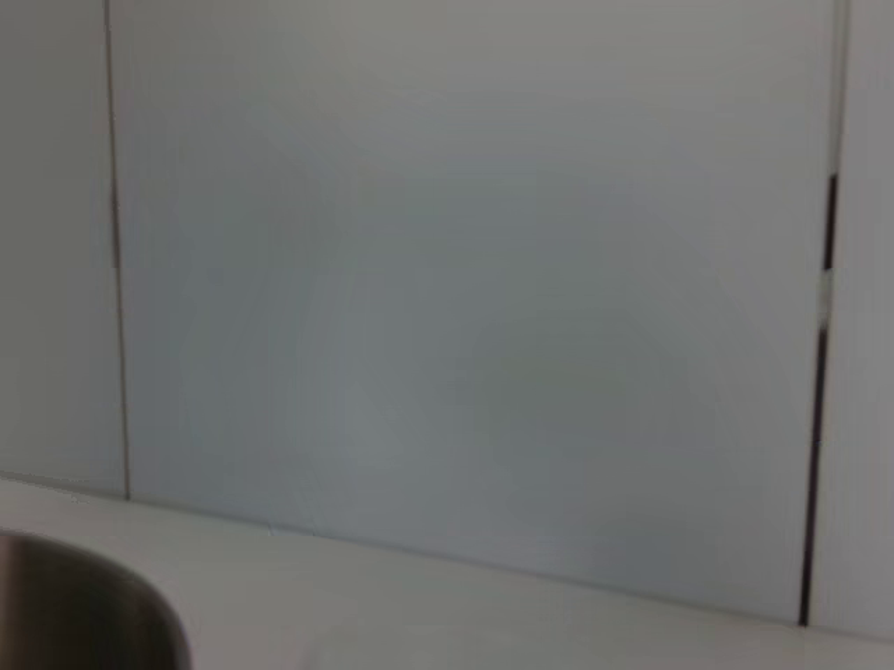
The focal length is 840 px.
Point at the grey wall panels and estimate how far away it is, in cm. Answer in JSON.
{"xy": [461, 309], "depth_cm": 43.8}
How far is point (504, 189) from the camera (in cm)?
41.9
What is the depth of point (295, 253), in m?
0.468
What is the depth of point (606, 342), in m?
0.414
